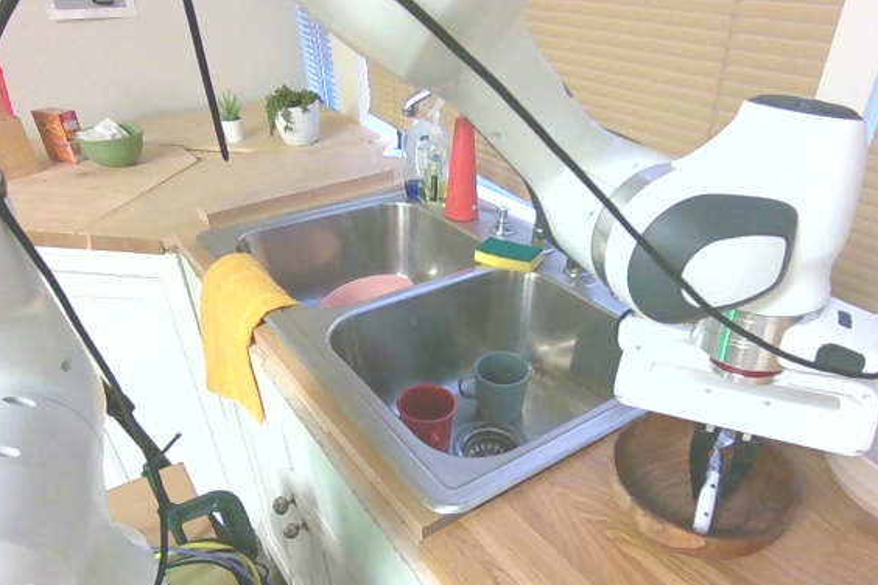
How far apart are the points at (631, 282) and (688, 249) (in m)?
0.038
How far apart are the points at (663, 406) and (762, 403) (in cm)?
7.6
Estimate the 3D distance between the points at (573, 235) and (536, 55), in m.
0.118
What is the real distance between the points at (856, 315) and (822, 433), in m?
0.092
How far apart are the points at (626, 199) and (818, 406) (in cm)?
22.8
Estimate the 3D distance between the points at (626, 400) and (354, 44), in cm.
36.9
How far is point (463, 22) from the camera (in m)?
0.265
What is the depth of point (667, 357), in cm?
50.0
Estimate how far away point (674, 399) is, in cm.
51.7
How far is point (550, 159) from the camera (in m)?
0.433
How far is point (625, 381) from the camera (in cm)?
53.2
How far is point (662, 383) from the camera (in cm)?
51.5
